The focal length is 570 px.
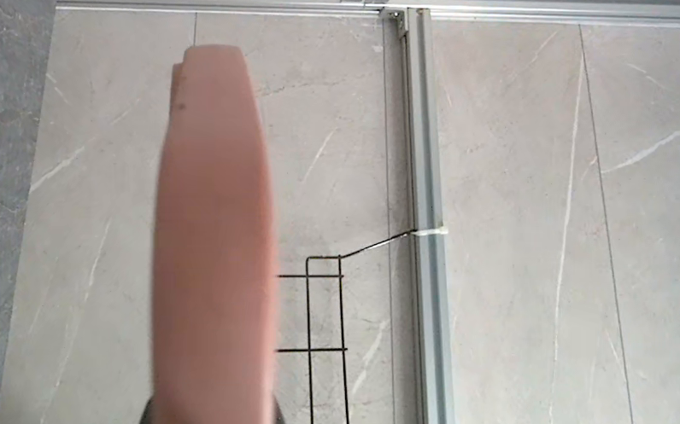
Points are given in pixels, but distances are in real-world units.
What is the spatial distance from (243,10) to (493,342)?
0.482 meters

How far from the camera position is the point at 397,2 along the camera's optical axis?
2.453 feet

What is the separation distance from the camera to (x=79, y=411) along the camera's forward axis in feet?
2.169

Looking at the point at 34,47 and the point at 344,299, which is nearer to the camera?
the point at 34,47

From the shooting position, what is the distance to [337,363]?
2.305 ft

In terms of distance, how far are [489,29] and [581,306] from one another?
1.081ft

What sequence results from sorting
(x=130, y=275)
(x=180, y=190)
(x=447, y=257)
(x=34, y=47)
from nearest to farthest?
(x=180, y=190), (x=34, y=47), (x=130, y=275), (x=447, y=257)

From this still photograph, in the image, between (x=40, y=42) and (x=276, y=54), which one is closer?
(x=40, y=42)

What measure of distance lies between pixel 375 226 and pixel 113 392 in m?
0.360

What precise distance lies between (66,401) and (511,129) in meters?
0.620

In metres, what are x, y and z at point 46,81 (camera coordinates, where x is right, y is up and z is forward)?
(-0.390, 0.159, 0.690)

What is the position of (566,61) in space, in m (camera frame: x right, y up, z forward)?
(0.282, 0.187, 0.797)

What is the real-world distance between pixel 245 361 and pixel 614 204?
0.791 meters

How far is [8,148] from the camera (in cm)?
55.2

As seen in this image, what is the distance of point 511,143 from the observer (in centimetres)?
77.2

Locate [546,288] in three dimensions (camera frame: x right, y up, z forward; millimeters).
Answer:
(226, -74, 755)

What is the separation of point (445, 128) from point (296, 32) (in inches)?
8.74

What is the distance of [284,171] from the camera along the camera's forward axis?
2.390 ft

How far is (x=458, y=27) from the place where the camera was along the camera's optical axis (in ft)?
2.566

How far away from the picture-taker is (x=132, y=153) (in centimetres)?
70.3

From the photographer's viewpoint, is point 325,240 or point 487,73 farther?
point 487,73

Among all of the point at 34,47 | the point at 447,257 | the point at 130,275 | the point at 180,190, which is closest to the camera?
the point at 180,190

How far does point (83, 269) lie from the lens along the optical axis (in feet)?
2.227
